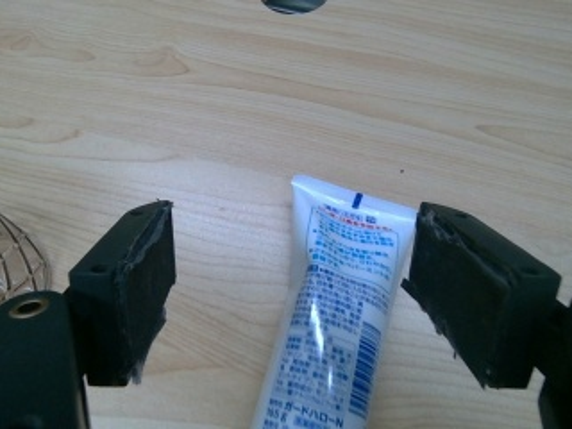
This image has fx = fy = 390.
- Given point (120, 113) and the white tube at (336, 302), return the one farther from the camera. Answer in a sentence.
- Of point (120, 113) and the white tube at (336, 302), the one with the larger depth is point (120, 113).
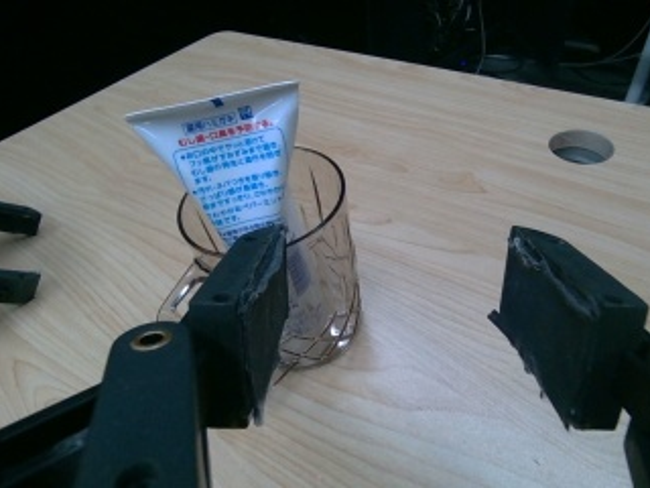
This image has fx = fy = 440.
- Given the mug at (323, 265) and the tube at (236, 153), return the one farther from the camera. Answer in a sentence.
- Of the mug at (323, 265) and the tube at (236, 153), the one with the larger depth is the mug.
